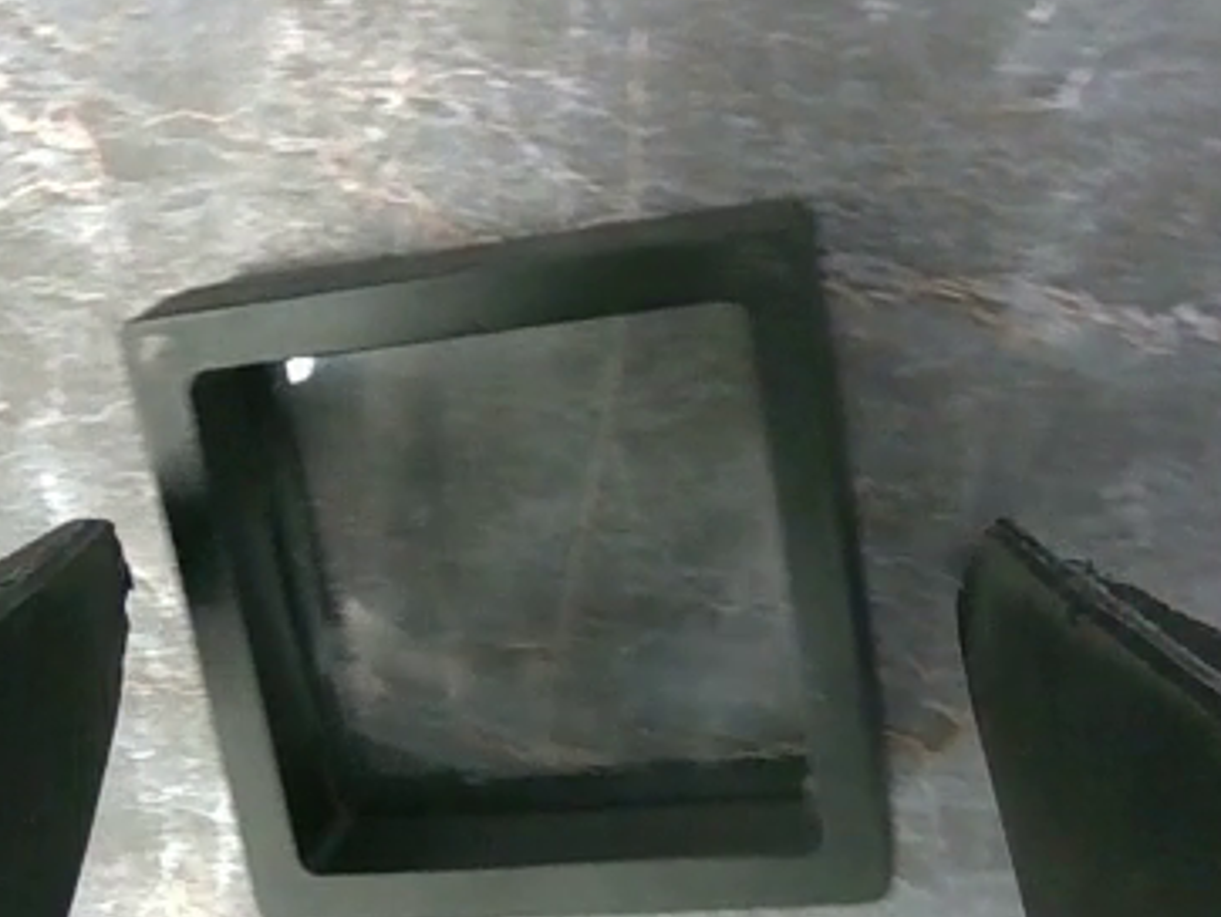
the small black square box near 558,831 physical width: 73 mm
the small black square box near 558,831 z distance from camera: 167 mm
